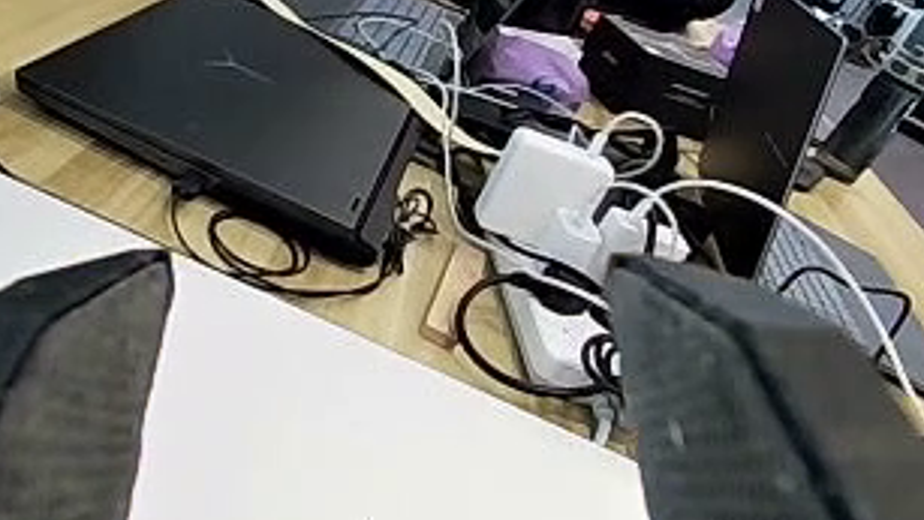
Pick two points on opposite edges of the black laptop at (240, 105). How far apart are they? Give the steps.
Real size ≈ 25.0 cm
Edges: (99, 30), (399, 190)
Size in pixels = √((399 − 99)² + (190 − 30)²) = 340 px
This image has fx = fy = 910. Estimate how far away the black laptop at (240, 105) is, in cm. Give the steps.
Depth = focal length × real size ÷ size in pixels = 910 × 25.0 ÷ 340 = 66.9 cm
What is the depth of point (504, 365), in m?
0.578
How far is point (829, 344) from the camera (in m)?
0.073
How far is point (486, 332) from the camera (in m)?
0.601
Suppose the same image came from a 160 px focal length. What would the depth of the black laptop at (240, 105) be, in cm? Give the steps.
Depth = focal length × real size ÷ size in pixels = 160 × 25.0 ÷ 340 = 11.8 cm
